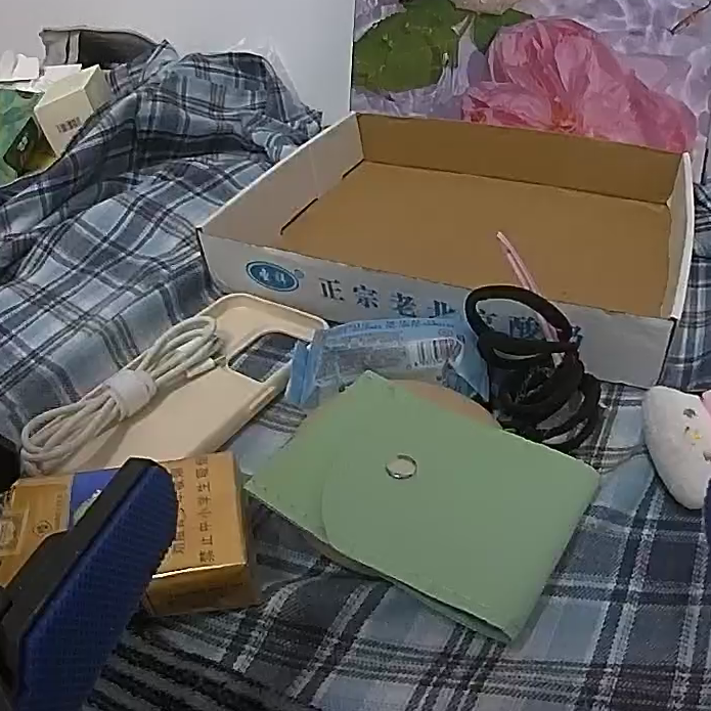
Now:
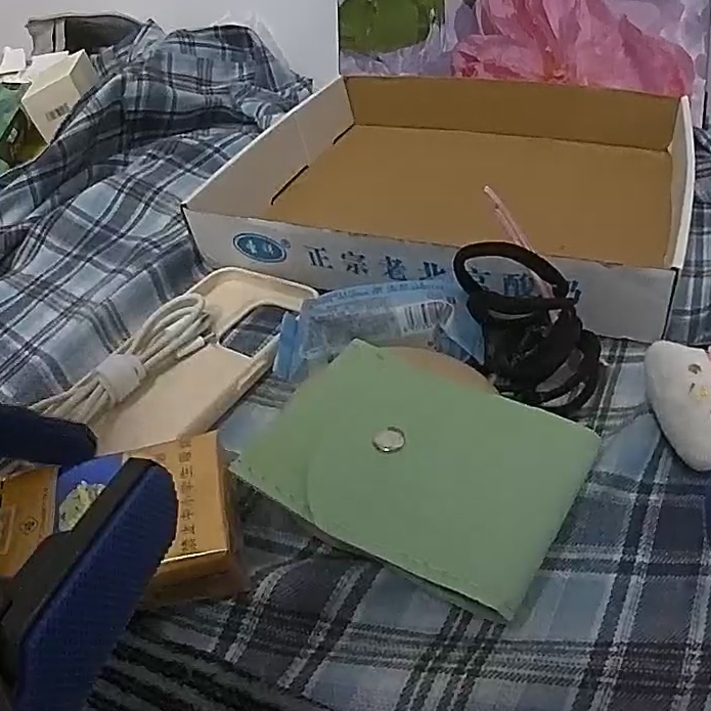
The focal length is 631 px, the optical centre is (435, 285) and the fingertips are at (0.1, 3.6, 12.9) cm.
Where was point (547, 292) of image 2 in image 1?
[552, 335]
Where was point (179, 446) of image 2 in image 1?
[195, 463]
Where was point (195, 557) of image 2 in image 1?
[208, 569]
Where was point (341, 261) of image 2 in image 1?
[352, 294]
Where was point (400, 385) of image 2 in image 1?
[410, 416]
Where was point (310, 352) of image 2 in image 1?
[322, 380]
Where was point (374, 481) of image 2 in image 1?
[386, 505]
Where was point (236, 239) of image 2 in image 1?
[249, 266]
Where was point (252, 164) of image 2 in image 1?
[265, 193]
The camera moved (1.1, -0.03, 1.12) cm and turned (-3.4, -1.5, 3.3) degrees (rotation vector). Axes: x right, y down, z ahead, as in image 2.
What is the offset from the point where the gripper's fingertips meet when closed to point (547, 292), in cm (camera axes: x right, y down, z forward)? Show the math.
Match in image 1: (552, 335)
Lens distortion: small
With the camera's turn undone = (552, 335) rotated by (3.4, 1.5, -3.3) degrees = (570, 290)
Disparity in x = 570 - 547 = 23 px
Pixels from centre = 570 - 435 = 135 px
Depth = (focal length × move right - pixels from centre × move ahead) / disparity = (631 × 1.1 - 135 × 1.12) / 23 = (694.1 - 151.2) / 23 = 542.9 / 23 = 23.6 cm
Right of the camera = (x - centre x) × depth / focal length = (547 - 435) × 23.6 / 631 = 4.2 cm
Down from the camera = (y - centre y) × depth / focal length = (292 - 285) × 23.6 / 631 = 0.3 cm
From the fingertips = (right, down, depth) - fingertips = (4.2, 0.3, 23.6) - (0.1, 3.6, 12.9) = (4.1, -3.3, 10.7) cm
Between the fingers? no
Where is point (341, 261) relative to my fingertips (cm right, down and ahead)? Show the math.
Match in image 1: (352, 294)
Lens distortion: small
With the camera's turn undone = (352, 294) rotated by (3.4, 1.5, -3.3) degrees = (368, 261)
Disparity in x = 368 - 341 = 27 px
Pixels from centre = 368 - 435 = -67 px
Depth = (focal length × move right - pixels from centre × move ahead) / disparity = (631 × 1.1 - (-67) × 1.12) / 27 = (694.1 - (-75.04)) / 27 = 769.14 / 27 = 28.5 cm
Right of the camera = (x - centre x) × depth / focal length = (341 - 435) × 28.5 / 631 = -4.2 cm
Down from the camera = (y - centre y) × depth / focal length = (261 - 285) × 28.5 / 631 = -1.1 cm
From the fingertips = (right, down, depth) - fingertips = (-4.2, -1.1, 28.5) - (0.1, 3.6, 12.9) = (-4.3, -4.7, 15.6) cm
Between the fingers? no
